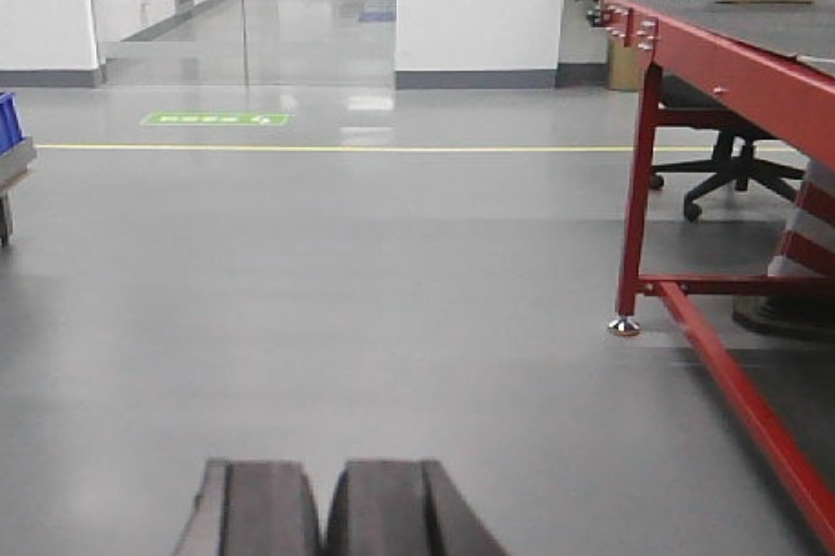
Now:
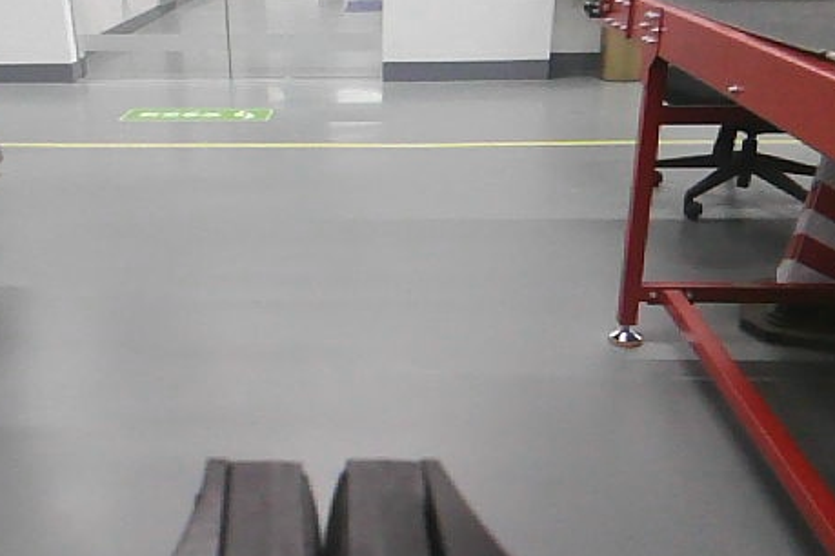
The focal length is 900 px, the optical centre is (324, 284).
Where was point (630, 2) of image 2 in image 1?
[628, 12]
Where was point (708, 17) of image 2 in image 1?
[697, 25]
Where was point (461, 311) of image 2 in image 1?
[468, 302]
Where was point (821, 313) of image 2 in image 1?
[808, 306]
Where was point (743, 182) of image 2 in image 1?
[741, 186]
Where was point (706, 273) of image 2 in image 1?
[701, 268]
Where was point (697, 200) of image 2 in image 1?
[696, 203]
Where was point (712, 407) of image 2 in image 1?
[702, 390]
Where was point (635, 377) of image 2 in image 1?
[632, 363]
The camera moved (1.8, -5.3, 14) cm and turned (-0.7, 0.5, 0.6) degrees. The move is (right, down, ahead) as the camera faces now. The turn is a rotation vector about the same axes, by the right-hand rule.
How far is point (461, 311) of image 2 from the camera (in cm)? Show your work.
In image 1: (468, 302)
Lens distortion: small
Corrected for the turn = (468, 302) rotated by (0.7, -0.5, -0.6) degrees = (460, 290)
Parallax in y = 290 − 311 = -21 px
Pixels from centre = 290 − 284 = 6 px
Depth = (focal length × move down − pixels from centre × move ahead) / parallax = (900 × (-5.3) − 6 × 14) / (-21) = (-4770 − 84) / (-21) = -4854 / (-21) = 231.1 cm
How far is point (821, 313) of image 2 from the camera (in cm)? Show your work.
In image 1: (808, 306)
Lens distortion: small
Corrected for the turn = (808, 306) rotated by (0.7, -0.5, -0.6) degrees = (798, 290)
Parallax in x = 798 − 821 = -23 px
Pixels from centre = 798 − 324 = 474 px
Depth = (focal length × move right − pixels from centre × move ahead) / parallax = (900 × 1.8 − 474 × 14) / (-23) = (1620 − 6636) / (-23) = -5016 / (-23) = 218.1 cm
